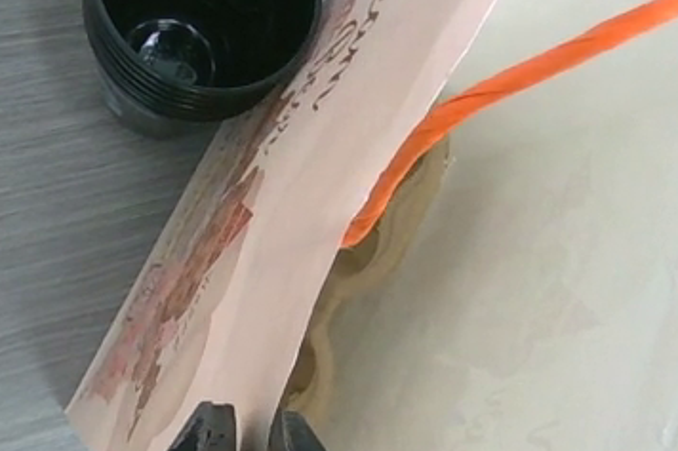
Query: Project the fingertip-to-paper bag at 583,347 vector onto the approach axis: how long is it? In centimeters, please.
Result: 7.3 centimeters.
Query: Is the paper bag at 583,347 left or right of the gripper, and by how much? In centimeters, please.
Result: 11.1 centimeters to the right.
